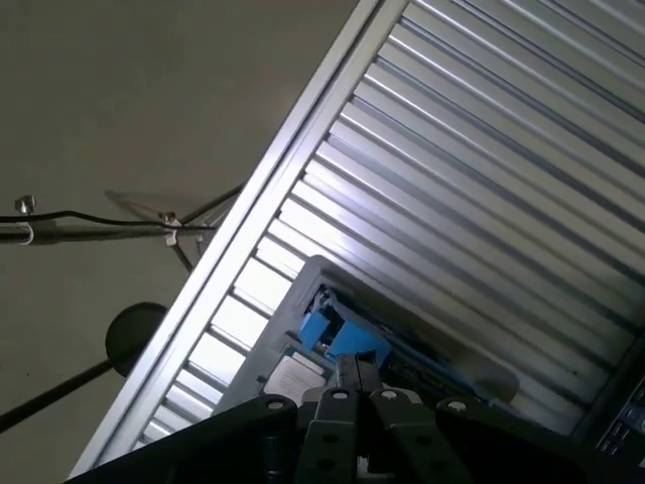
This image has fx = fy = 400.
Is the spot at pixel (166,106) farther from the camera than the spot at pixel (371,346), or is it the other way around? The spot at pixel (166,106).
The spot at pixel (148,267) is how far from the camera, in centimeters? Around 117.3 cm.
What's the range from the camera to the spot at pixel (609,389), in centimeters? Around 33.9 cm.
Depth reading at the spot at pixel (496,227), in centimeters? Around 34.4 cm.
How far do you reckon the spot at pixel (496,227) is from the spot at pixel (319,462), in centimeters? Around 31.3 cm.
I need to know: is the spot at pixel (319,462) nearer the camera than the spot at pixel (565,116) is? Yep.
